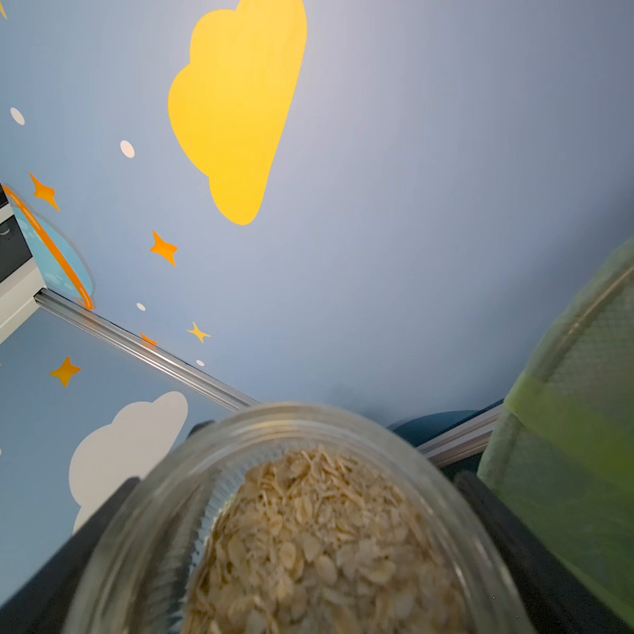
<question>Does reaching the jar mean moving the hand left or right?</question>
<answer>Left</answer>
